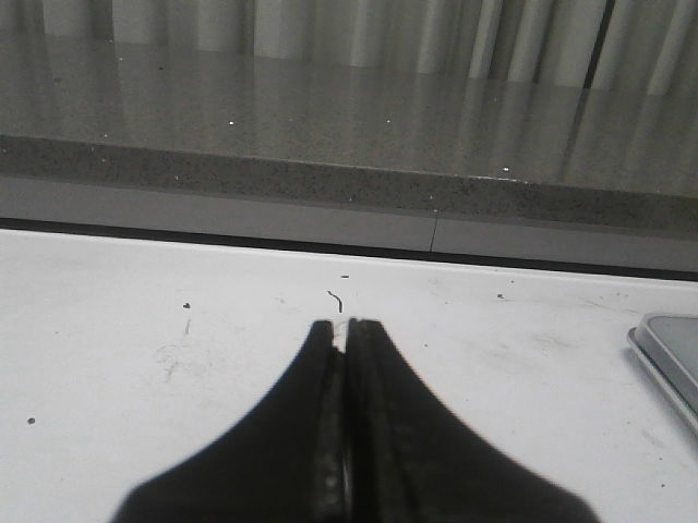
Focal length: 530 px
deeper object, the spot at (x=553, y=471) vs the spot at (x=616, y=187): The spot at (x=616, y=187).
the spot at (x=658, y=92) depth value: 1.11 m.
foreground pick, the spot at (x=120, y=330) vs the spot at (x=70, y=259): The spot at (x=120, y=330).
larger camera distance the spot at (x=617, y=31) or the spot at (x=146, y=300): The spot at (x=617, y=31).
the spot at (x=658, y=92) to the spot at (x=70, y=259) dist: 1.14 m.
Euclidean distance the spot at (x=120, y=330) to the spot at (x=553, y=471): 0.31 m.
